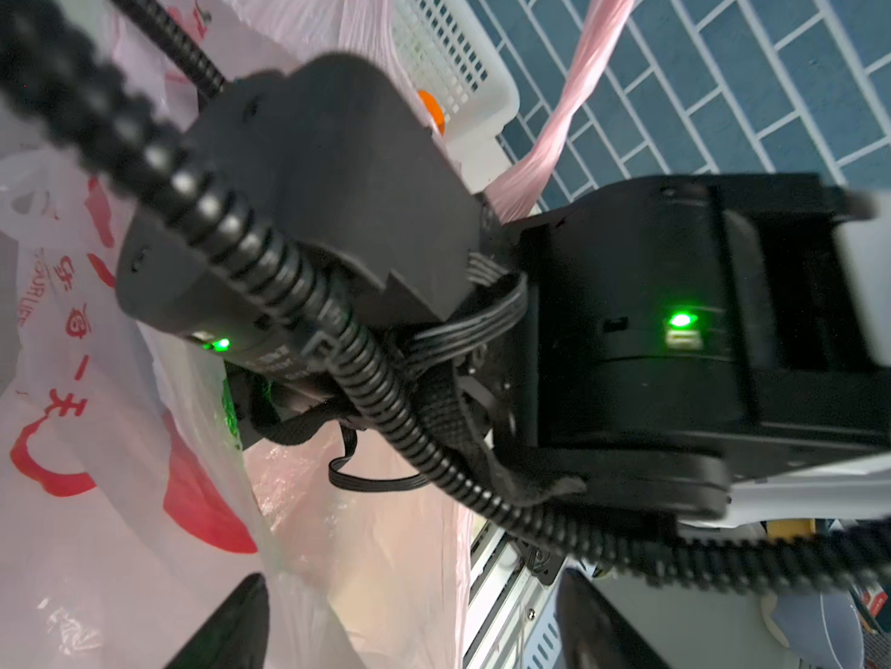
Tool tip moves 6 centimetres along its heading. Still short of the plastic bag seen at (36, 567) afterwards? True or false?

True.

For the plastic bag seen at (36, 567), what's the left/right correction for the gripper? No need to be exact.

Left: 22 centimetres.

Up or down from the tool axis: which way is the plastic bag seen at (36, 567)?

Down.

